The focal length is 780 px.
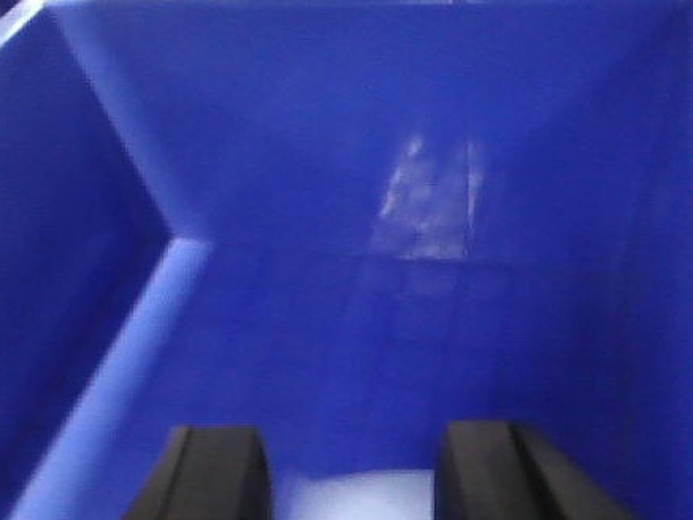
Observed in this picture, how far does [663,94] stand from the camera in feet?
1.25

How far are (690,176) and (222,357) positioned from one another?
0.28 m

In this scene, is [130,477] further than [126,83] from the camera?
No

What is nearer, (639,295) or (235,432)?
(235,432)

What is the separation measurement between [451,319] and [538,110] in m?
0.13

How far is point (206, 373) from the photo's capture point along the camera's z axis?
45.7 cm

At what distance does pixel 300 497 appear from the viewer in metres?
0.39

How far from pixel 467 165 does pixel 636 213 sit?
0.09 meters

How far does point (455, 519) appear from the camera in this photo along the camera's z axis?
9.9 cm

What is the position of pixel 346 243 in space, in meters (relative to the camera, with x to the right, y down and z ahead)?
(0.000, -0.010, 0.493)

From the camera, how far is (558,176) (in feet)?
1.39

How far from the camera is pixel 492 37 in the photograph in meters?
0.38

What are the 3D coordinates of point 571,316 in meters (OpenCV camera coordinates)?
(0.127, 0.032, 0.450)

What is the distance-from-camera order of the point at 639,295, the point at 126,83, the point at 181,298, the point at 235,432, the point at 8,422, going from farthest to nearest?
the point at 181,298 > the point at 126,83 > the point at 8,422 > the point at 639,295 > the point at 235,432

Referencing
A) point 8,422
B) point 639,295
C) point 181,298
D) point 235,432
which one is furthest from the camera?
point 181,298

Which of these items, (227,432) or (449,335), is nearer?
(227,432)

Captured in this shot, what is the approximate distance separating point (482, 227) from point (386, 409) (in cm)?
12.3

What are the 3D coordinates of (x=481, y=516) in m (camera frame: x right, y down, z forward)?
(0.016, 0.030, 0.093)

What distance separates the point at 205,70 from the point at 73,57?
77 millimetres

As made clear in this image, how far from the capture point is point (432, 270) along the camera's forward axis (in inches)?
19.22

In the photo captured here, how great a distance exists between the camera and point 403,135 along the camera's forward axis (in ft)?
1.40

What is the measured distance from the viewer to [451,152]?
1.405 feet

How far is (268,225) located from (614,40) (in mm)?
231
